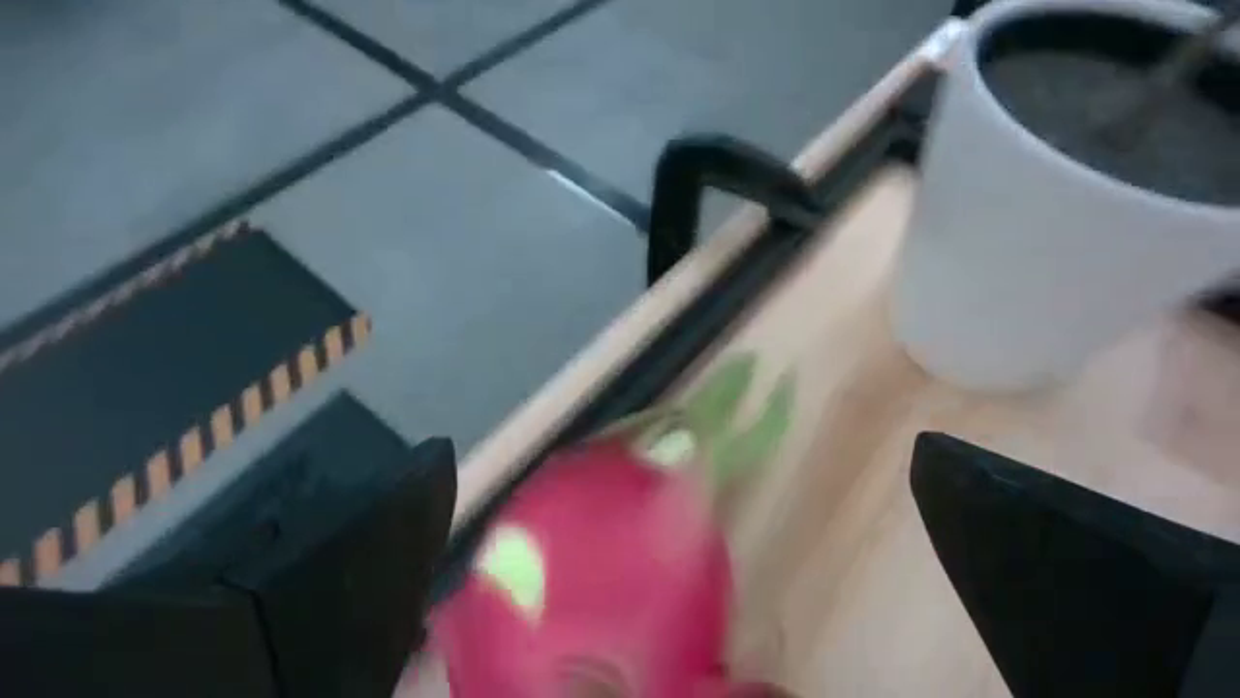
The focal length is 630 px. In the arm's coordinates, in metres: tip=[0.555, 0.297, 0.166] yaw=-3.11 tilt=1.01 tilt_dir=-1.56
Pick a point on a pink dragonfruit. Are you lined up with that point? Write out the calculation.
Pink dragonfruit: at (580, 571)
Where the gripper would land if lowered straight down: (654, 606)
Gap right in the picture: about -0.021 m
Gap up in the picture: about 0.010 m
Picture right, in the arm's axes = (cos(yaw), sin(yaw)) = (cos(-3.11), sin(-3.11)) = (-1.000, -0.032)
Picture up, in the arm's axes = (-sin(yaw), cos(yaw)) = (0.032, -1.000)
Move = gap right * picture right + gap up * picture up = -0.021 * (-1.000, -0.032) + 0.010 * (0.032, -1.000) = (0.021, -0.009) m
New position = tip + move = (0.555, 0.297) + (0.021, -0.009) = (0.576, 0.288) m
Distance to move = sqrt(0.021^2 + (-0.009)^2) = 0.023 m
Lined up (within 0.02 m)? 0.023 >= 0.02, so no
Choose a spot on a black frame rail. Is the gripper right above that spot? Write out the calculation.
Black frame rail: at (727, 175)
Where the gripper would land if lowered straight down: (654, 606)
Gap right in the picture: about 0.051 m
Gap up in the picture: about 0.248 m
Picture right, in the arm's axes = (cos(yaw), sin(yaw)) = (cos(-3.11), sin(-3.11)) = (-1.000, -0.032)
Picture up, in the arm's axes = (-sin(yaw), cos(yaw)) = (0.032, -1.000)
Move = gap right * picture right + gap up * picture up = 0.051 * (-1.000, -0.032) + 0.248 * (0.032, -1.000) = (-0.043, -0.250) m
New position = tip + move = (0.555, 0.297) + (-0.043, -0.250) = (0.512, 0.047) m
Distance to move = sqrt((-0.043)^2 + (-0.250)^2) = 0.254 m
Lined up (within 0.02 m)? 0.254 >= 0.02, so no
